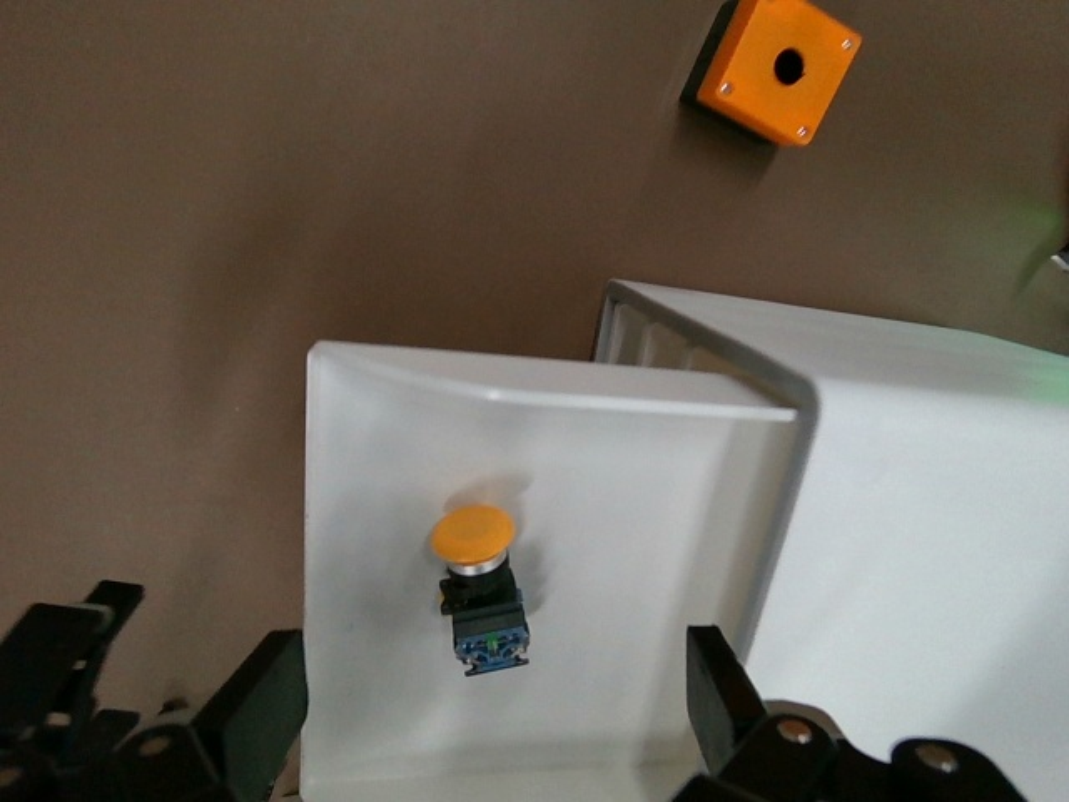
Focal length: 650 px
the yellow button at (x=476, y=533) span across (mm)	37
